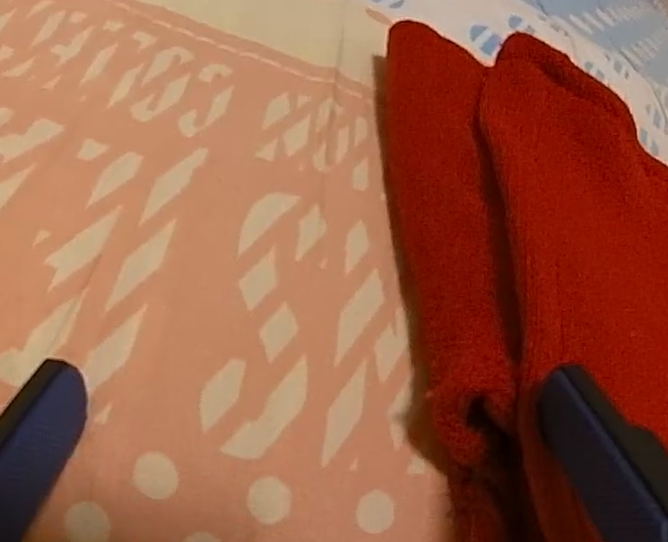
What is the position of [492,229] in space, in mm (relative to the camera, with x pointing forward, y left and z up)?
(155, -46, 11)

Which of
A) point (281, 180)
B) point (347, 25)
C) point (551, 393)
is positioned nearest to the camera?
point (551, 393)

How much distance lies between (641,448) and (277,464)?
0.244 feet

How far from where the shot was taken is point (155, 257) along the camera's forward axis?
0.132m

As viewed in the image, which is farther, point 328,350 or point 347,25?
point 347,25

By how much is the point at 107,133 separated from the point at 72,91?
0.020 m

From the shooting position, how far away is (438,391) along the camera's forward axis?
0.129 metres

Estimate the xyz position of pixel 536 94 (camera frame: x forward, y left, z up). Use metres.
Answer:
(0.189, -0.077, 0.065)

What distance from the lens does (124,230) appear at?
5.20 inches

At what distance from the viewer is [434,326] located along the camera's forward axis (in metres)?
0.142

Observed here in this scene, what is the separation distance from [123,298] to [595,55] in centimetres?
40.9

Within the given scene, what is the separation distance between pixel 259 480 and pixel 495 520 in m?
0.056

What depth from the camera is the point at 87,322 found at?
11.5 centimetres

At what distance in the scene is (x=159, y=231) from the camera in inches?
5.38

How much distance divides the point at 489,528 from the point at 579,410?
4.2cm

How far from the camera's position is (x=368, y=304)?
151 mm

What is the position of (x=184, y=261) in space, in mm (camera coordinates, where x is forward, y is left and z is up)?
(135, 38, 2)

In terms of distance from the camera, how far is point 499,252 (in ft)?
0.492

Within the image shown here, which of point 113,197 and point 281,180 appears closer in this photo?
point 113,197

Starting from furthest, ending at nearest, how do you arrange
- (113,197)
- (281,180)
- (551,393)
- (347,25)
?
(347,25), (281,180), (113,197), (551,393)

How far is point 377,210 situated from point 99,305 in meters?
0.091

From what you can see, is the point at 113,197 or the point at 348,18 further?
the point at 348,18

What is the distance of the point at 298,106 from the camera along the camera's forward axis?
0.612 feet
